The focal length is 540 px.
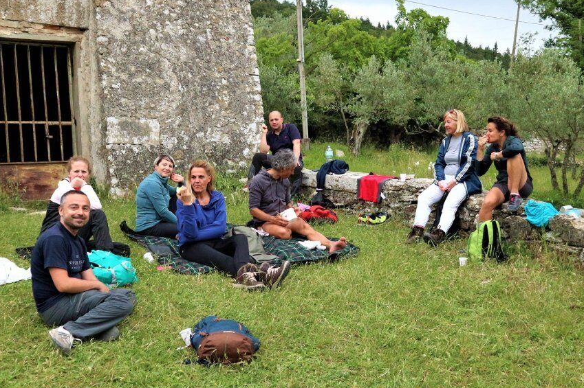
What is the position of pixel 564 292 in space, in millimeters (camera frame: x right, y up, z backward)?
(2438, -880, -4726)

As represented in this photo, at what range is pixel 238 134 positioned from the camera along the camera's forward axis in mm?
10177

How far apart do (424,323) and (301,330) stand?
968 millimetres

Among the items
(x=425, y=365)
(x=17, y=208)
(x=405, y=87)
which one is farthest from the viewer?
(x=405, y=87)

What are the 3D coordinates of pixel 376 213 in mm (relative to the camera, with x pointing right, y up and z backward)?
(1219, -277, -7720)

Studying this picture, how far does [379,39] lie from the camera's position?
92.0 ft

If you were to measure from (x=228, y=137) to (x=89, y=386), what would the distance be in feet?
23.9

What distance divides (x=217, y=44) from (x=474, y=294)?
7.04 metres

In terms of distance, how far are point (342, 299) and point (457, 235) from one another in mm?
2541

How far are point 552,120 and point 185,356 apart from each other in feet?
29.0

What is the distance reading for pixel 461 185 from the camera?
6.45 metres

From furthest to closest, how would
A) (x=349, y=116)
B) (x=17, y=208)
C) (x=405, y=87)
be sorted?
1. (x=349, y=116)
2. (x=405, y=87)
3. (x=17, y=208)

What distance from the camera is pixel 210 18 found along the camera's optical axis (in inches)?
390

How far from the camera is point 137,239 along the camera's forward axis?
6.26 metres

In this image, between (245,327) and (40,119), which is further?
(40,119)

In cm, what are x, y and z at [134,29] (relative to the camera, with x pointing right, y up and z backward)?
(-262, 276, -921)

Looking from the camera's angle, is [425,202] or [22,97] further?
[22,97]

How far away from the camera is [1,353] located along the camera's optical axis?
340cm

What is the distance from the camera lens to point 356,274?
5.20 meters

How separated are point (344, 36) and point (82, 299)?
2527cm

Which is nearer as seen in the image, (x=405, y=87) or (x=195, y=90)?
(x=195, y=90)

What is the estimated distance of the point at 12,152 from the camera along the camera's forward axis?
30.6 feet

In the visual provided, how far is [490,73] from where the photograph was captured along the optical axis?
1673 cm
